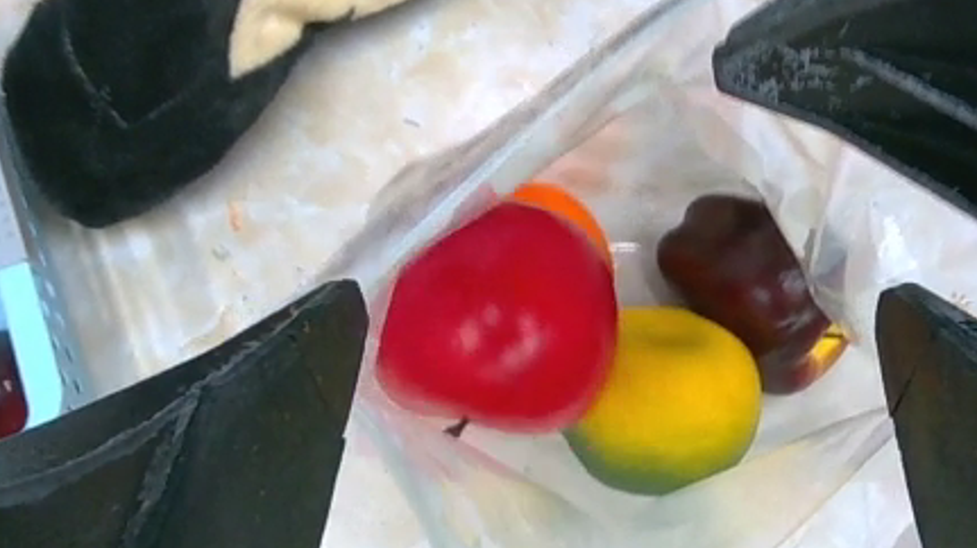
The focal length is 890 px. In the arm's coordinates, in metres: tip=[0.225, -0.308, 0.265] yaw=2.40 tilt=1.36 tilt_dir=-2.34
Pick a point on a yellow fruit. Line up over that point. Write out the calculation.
Yellow fruit: pixel (674, 417)
Spot straight below the gripper: (544, 516)
Gap right in the image ≈ 0.038 m
Gap up in the image ≈ 0.022 m
Image right, in the arm's axes = (cos(yaw), sin(yaw)) = (cos(2.40), sin(2.40)) = (-0.737, 0.675)
Image up, in the arm's axes = (-sin(yaw), cos(yaw)) = (-0.675, -0.737)
Move = gap right × image right + gap up × image up = 0.038 × (-0.737, 0.675) + 0.022 × (-0.675, -0.737) = (-0.043, 0.009) m
Target = tip + move = (0.225, -0.308) + (-0.043, 0.009) = (0.182, -0.299) m
Distance to move = √((-0.043)² + 0.009²) = 0.044 m
Lined up before the move (within 0.02 m)? 0.044 ≥ 0.02, so no
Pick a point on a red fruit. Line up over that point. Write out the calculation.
Red fruit: pixel (497, 338)
Spot straight below the gripper: (544, 516)
Gap right in the image ≈ -0.023 m
Gap up in the image ≈ 0.029 m
Image right, in the arm's axes = (cos(yaw), sin(yaw)) = (cos(2.40), sin(2.40)) = (-0.737, 0.675)
Image up, in the arm's axes = (-sin(yaw), cos(yaw)) = (-0.675, -0.737)
Move = gap right × image right + gap up × image up = -0.023 × (-0.737, 0.675) + 0.029 × (-0.675, -0.737) = (-0.003, -0.037) m
Target = tip + move = (0.225, -0.308) + (-0.003, -0.037) = (0.222, -0.345) m
Distance to move = √((-0.003)² + (-0.037)²) = 0.037 m
Lined up before the move (within 0.02 m)? 0.037 ≥ 0.02, so no
